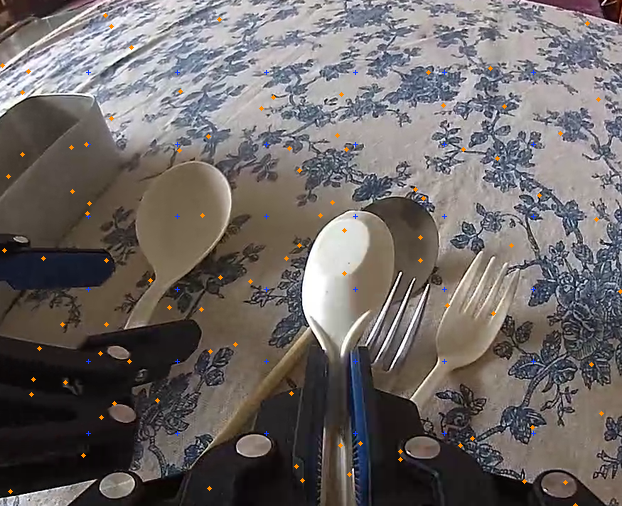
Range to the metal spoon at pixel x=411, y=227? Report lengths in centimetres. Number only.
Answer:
19.5
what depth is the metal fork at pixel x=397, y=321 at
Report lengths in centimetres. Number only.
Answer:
18.2
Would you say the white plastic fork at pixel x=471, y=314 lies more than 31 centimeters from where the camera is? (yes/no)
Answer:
no
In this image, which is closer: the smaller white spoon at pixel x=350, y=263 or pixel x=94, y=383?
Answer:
pixel x=94, y=383
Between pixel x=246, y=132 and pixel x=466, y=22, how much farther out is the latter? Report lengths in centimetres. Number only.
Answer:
10.0
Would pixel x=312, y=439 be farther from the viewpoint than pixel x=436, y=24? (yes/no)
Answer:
no
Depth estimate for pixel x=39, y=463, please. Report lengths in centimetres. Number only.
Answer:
8.0
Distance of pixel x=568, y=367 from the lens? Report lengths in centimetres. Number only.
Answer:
15.6
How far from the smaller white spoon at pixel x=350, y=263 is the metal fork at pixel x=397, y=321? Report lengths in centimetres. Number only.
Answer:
5.5
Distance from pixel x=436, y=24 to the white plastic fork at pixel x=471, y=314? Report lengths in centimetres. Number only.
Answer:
34.1
